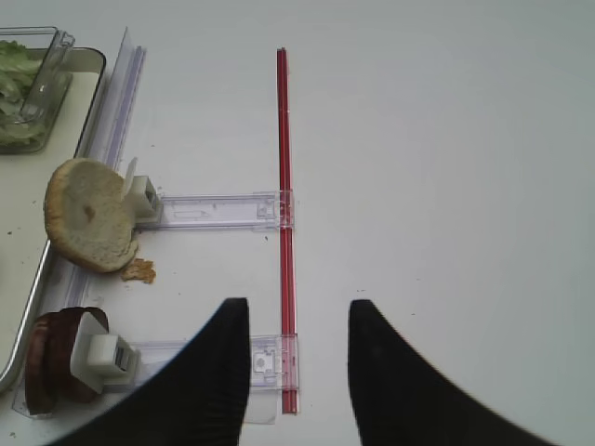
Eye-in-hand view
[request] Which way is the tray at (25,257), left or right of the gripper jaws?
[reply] Confirmed: left.
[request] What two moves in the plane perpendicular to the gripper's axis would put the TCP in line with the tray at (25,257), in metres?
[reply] It's 0.222 metres left and 0.100 metres down in the gripper's frame.
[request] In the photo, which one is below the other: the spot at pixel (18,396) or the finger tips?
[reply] The spot at pixel (18,396) appears below the finger tips in the photo.
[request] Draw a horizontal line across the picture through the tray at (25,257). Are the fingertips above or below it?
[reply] The fingertips appear below the tray at (25,257) in the picture.
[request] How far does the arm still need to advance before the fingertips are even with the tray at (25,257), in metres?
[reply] About 0.235 metres.
